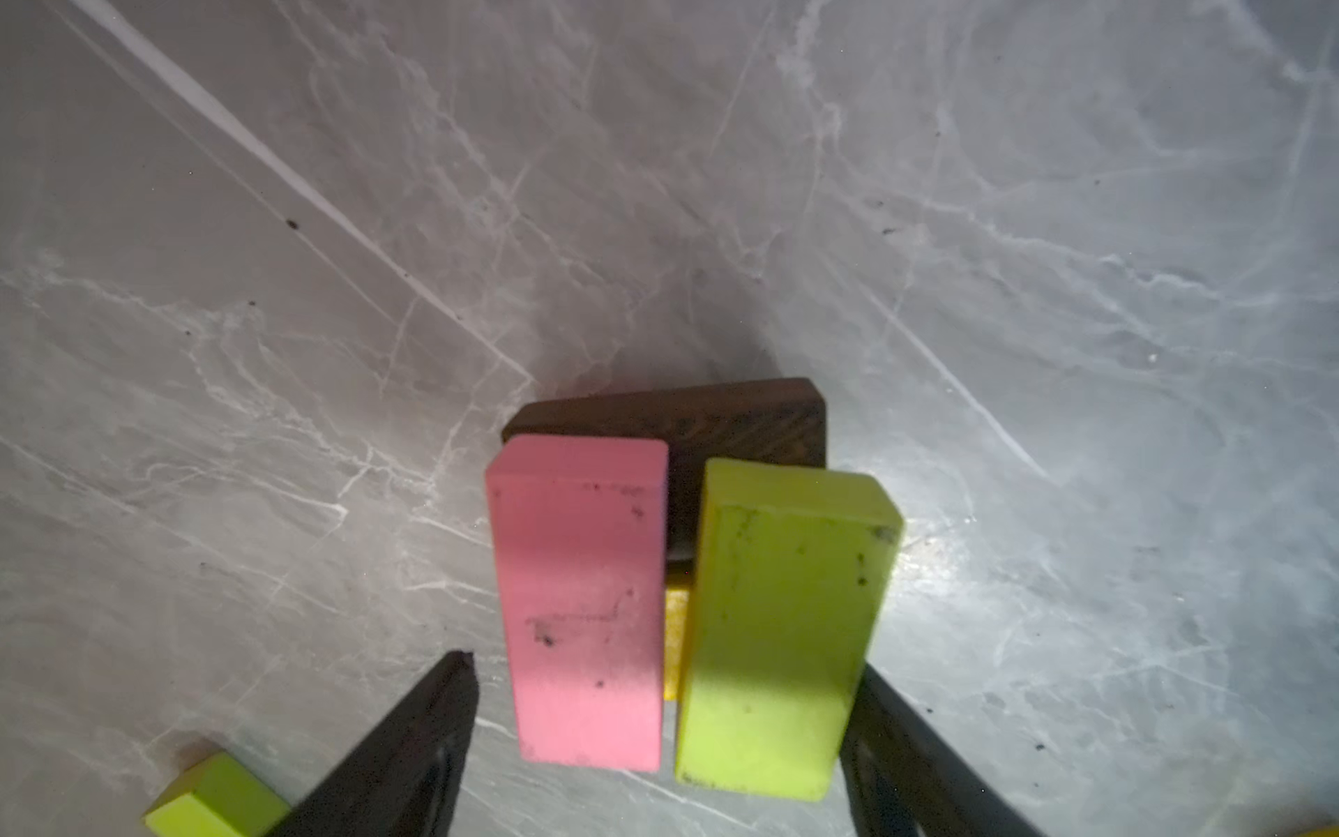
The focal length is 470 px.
1. Is the breadth of the pink block at (574, 489) smaller than 1 cm? Answer yes or no.
no
2. i wonder if the lime-green block at (802, 530) is wider than 5 cm
Answer yes or no.
no
3. What's the camera's distance to the pink block at (574, 489) (centimetres)? No need to be exact. Tell me briefly.
7 cm or so.
4. Depth to the lime-green block at (802, 530), please. (Unit: centimetres) No need to be exact. Tell me briefly.
Maybe 7 cm.
5. How long is the pink block at (574, 489) in reality (centimetres)? No need to be exact. Tell me briefly.
Approximately 6 cm.
6. At what distance from the camera does the brown block at (760, 420) appear (centimetres)? No need to be exact. Tell me briefly.
Around 8 cm.
7. The length of the lime-green block at (802, 530) is what (centimetres)? No need to be exact. Tell me briefly.
About 6 cm, I think.
